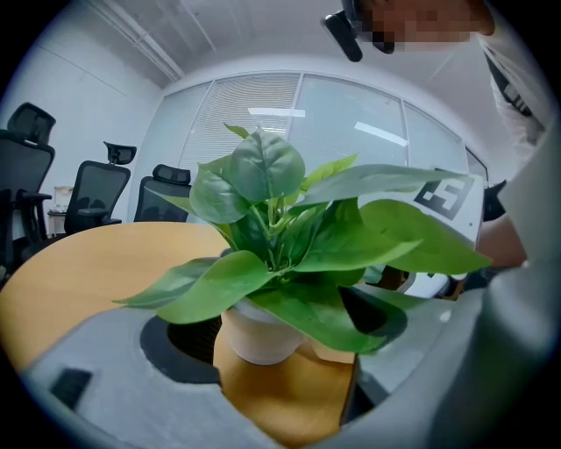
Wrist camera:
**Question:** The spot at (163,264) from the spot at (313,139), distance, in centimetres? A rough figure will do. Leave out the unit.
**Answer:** 120

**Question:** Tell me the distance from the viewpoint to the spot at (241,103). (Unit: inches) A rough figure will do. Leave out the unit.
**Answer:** 42

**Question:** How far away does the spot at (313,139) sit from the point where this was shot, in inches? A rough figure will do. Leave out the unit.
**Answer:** 39

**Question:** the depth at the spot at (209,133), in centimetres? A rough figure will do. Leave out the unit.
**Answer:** 112

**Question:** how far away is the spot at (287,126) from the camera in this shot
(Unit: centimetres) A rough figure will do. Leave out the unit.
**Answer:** 101

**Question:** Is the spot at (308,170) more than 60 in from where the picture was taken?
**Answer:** no

